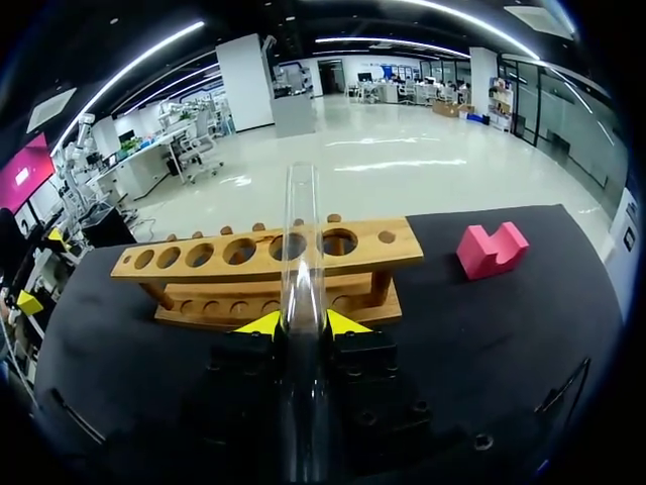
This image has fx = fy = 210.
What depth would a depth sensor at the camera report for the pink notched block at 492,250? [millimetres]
146 mm
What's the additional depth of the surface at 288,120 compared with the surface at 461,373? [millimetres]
3152 mm
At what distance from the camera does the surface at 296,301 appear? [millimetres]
94 mm
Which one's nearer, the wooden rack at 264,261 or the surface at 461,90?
the wooden rack at 264,261
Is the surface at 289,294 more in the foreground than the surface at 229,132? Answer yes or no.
yes
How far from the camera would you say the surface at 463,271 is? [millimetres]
178 mm
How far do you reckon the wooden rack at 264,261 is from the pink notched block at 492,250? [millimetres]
198 mm
